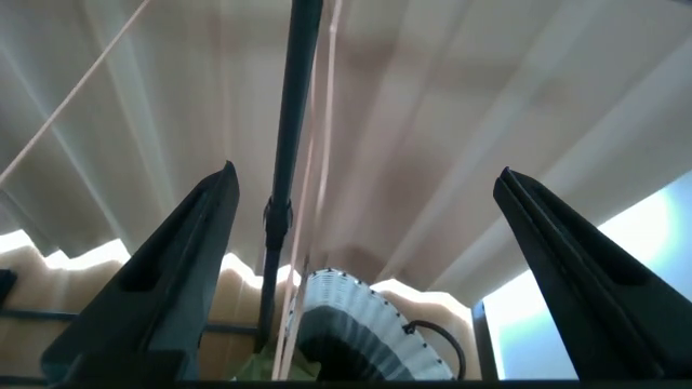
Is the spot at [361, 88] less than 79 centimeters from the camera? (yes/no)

yes

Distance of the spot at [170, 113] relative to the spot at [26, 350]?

74.8 centimeters

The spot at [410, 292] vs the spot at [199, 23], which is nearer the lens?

the spot at [199, 23]

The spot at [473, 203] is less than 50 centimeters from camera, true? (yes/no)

no

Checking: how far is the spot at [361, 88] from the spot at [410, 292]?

79.3 centimeters

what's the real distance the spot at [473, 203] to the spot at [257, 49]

57.2 centimeters

